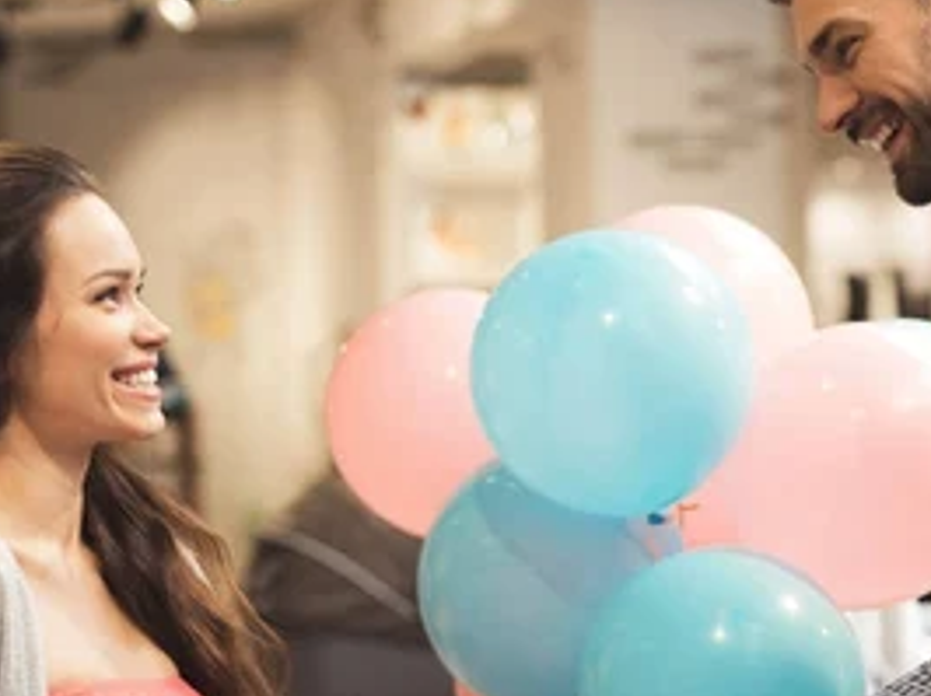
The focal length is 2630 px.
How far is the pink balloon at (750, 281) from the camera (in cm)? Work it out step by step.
Endpoints: (660, 205), (800, 342)
Actual size ≈ 26.4 cm
Size in pixels = √((800 - 660)² + (342 - 205)²) = 196 px
Depth = focal length · actual size / size in pixels = 2630 · 26.4 / 196 = 354.2 cm
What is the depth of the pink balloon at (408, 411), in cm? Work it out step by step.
Endpoints: (417, 291), (417, 538)
Actual size ≈ 32.9 cm
Size in pixels = 538 - 291 = 247 px
Depth = focal length · actual size / size in pixels = 2630 · 32.9 / 247 = 350.3 cm
